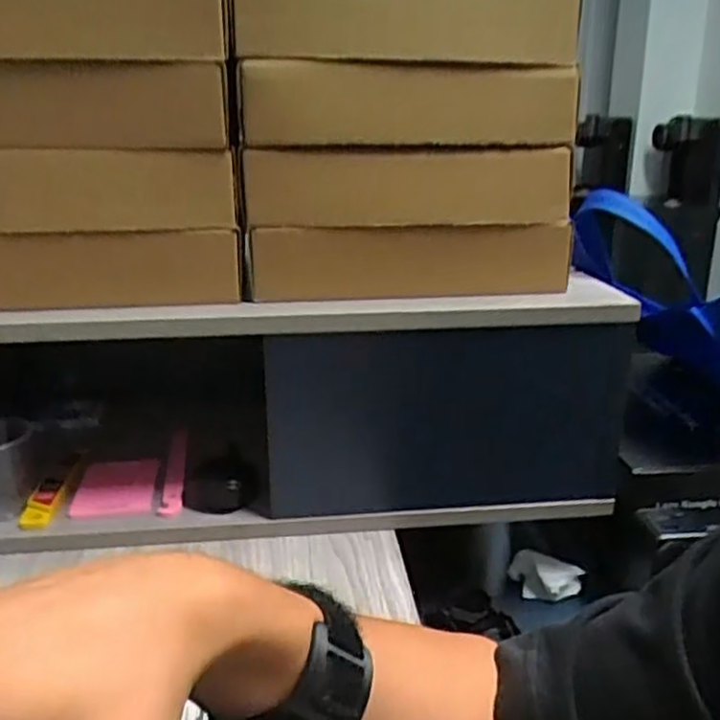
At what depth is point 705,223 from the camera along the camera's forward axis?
2253 millimetres

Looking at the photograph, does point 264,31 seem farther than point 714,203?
No

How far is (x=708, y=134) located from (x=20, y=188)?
2.137 meters

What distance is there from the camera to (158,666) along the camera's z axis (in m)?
0.203

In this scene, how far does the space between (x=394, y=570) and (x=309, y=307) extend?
0.727 ft

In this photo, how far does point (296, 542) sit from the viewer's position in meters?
0.609

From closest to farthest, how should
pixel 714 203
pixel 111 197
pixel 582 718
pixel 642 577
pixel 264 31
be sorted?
pixel 582 718, pixel 264 31, pixel 111 197, pixel 642 577, pixel 714 203

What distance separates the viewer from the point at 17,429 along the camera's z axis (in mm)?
629

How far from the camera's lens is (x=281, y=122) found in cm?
52.4

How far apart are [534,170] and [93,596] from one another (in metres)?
0.477

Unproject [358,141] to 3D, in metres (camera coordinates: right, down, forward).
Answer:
(-0.001, -0.168, 0.545)

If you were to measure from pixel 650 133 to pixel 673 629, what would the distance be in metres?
2.224

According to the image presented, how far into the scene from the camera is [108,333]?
538 millimetres

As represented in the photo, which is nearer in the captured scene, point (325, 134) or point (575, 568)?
point (325, 134)

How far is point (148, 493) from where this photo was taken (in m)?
0.628

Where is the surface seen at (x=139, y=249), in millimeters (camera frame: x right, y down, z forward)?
(-173, -87, 557)

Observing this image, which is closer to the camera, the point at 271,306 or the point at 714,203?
the point at 271,306

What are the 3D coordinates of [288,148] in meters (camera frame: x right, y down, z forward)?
(-0.055, -0.164, 0.552)

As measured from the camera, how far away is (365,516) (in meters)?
0.615

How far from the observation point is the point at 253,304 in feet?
1.868

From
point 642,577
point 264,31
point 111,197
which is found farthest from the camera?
point 642,577

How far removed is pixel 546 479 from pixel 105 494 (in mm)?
394

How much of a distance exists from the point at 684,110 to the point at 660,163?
164 mm
